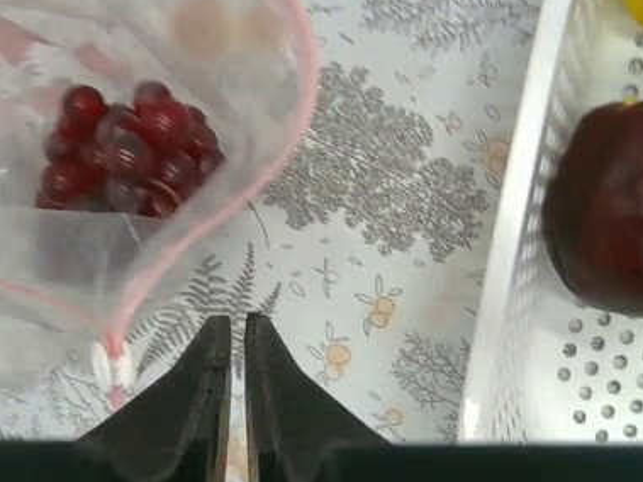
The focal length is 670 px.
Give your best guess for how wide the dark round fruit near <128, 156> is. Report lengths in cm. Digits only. 2.2
